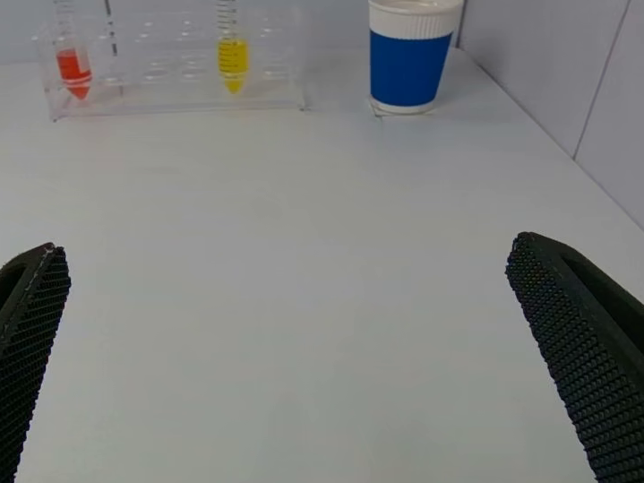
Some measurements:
Relative to pixel [488, 135], pixel [210, 13] is further back by 15 centimeters.
Seen from the camera, pixel [352, 32] lies further off than pixel [252, 156] by about 23 centimeters.
Of the two, pixel [176, 421] and pixel [473, 80], the farther is pixel [473, 80].
From the lens, pixel [381, 144] is about 49 centimeters away.
The Euclidean distance from pixel [381, 144] to pixel [352, 32] measures 26 centimeters.
